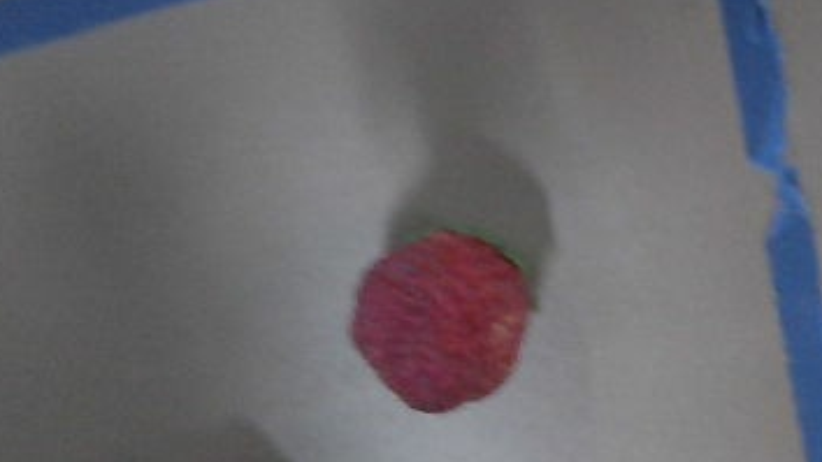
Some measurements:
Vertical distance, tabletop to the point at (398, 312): 3 centimeters.
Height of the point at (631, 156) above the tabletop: 0 centimeters.
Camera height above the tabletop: 20 centimeters.
